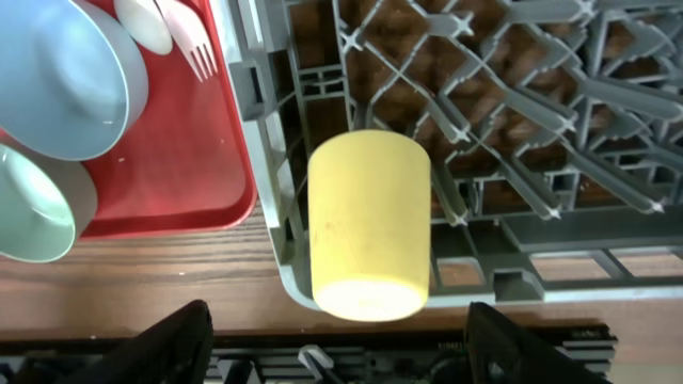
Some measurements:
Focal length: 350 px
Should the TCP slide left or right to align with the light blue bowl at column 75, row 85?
left
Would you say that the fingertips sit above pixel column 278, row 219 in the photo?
no
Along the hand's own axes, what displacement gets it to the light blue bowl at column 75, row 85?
0.217 m left, 0.033 m up, 0.217 m forward
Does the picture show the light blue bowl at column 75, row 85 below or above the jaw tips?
above
